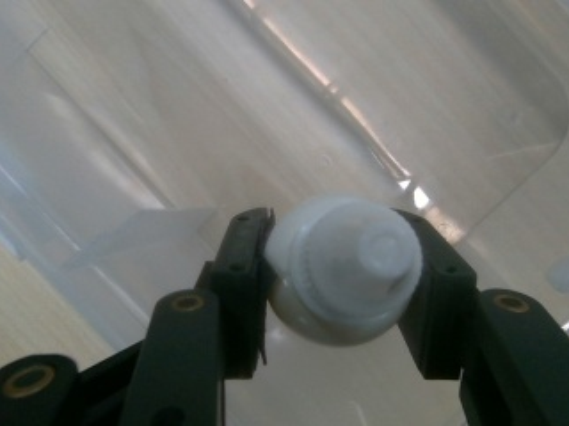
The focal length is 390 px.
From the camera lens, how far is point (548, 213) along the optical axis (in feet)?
0.601

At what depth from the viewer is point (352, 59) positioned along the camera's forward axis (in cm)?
18.3

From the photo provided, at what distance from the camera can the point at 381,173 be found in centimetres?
18.6

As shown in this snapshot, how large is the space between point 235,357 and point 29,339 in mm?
176

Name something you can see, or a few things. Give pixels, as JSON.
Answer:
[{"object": "small white bottle", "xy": [345, 268]}]

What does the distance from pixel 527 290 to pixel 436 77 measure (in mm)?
112

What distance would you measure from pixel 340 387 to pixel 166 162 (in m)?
0.141

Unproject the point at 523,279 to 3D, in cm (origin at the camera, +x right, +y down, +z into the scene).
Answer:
(11.6, 3.2, 18.5)

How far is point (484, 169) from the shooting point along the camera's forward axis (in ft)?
0.602

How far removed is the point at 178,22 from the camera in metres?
0.186

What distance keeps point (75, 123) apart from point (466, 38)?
0.194 m

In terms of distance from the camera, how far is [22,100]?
0.632 ft

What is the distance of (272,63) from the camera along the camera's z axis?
185 millimetres

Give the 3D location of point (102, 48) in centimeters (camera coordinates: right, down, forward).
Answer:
(-8.9, -8.0, 18.9)

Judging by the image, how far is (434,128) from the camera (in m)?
0.183
